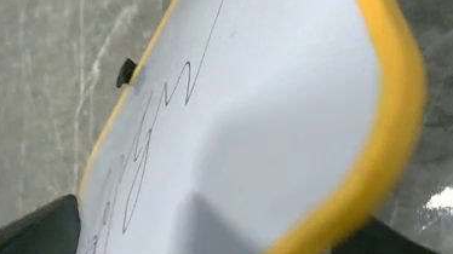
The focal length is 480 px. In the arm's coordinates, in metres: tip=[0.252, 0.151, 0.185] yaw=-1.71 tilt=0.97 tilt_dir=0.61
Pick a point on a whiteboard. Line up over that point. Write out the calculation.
Whiteboard: pixel (245, 117)
Spot straight below the gripper: (202, 209)
Offset right in the picture ≈ 0.012 m
Offset up in the picture ≈ 0.030 m
Picture right, in the arm's axes = (cos(yaw), sin(yaw)) = (cos(-1.71), sin(-1.71)) = (-0.139, -0.990)
Picture up, in the arm's axes = (-sin(yaw), cos(yaw)) = (0.990, -0.139)
Move = offset right × picture right + offset up × picture up = 0.012 × (-0.139, -0.990) + 0.030 × (0.990, -0.139) = (0.028, -0.016) m
New position = tip + move = (0.252, 0.151) + (0.028, -0.016) = (0.280, 0.135) m
Length of the move = √(0.028² + (-0.016)²) = 0.032 m
Lined up before the move (within 0.02 m)? 0.032 ≥ 0.02, so no
